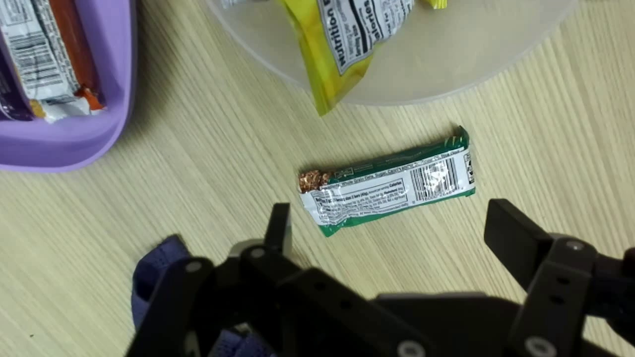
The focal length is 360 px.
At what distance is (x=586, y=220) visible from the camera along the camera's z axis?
0.962 feet

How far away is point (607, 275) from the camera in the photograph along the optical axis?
104 mm

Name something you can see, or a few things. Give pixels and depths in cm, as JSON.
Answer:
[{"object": "snack bar", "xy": [389, 186], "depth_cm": 25.9}]

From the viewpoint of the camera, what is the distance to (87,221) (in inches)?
11.51

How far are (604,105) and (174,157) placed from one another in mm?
322

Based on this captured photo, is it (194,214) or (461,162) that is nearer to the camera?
(461,162)

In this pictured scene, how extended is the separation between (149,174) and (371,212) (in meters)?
0.173

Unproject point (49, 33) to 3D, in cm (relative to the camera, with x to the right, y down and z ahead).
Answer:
(-16.7, -8.7, 22.3)

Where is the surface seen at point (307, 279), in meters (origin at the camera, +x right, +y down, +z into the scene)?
(-0.003, 0.027, 0.092)

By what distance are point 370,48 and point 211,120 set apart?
148 mm

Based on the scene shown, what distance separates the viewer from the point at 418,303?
3.59 inches

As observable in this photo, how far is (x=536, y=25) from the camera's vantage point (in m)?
0.185

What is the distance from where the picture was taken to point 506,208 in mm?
143

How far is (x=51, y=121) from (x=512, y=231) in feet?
0.930

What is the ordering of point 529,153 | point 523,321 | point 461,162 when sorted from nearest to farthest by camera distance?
point 523,321 → point 461,162 → point 529,153

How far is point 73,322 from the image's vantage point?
0.321 metres

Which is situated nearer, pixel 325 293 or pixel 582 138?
pixel 325 293

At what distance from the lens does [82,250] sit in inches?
11.81
